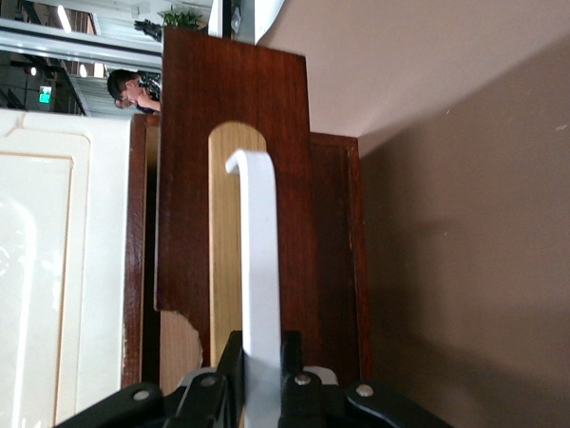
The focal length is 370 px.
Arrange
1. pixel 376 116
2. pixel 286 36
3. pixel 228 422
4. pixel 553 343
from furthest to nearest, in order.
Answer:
pixel 286 36, pixel 376 116, pixel 553 343, pixel 228 422

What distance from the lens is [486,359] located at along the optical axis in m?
0.211

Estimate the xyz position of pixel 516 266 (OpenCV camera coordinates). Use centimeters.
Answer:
(12.2, 2.8, 19.1)

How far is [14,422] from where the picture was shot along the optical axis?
24.5 cm

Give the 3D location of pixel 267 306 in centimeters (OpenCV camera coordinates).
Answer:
(-0.7, 3.4, 13.7)

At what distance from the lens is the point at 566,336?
16.9 cm

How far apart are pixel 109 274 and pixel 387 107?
10.01 inches

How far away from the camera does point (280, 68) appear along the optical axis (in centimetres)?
19.8

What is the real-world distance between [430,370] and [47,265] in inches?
11.03

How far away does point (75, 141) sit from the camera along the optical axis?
277 mm

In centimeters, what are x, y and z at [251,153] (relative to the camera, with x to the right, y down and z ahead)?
(-1.4, -2.4, 14.8)

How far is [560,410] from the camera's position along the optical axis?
6.78 inches

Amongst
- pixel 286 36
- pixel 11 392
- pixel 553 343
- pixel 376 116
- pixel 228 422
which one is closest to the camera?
pixel 228 422

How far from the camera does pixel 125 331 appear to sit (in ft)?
0.886

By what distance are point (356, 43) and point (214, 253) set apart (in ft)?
0.925

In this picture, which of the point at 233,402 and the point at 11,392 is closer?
the point at 233,402

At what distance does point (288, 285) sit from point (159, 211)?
0.069m

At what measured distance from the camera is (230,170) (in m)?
0.167

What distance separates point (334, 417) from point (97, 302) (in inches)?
8.79

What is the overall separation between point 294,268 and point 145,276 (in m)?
0.150

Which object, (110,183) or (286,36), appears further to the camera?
(286,36)

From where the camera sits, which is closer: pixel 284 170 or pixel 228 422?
pixel 228 422

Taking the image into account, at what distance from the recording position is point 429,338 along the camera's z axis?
0.844 feet
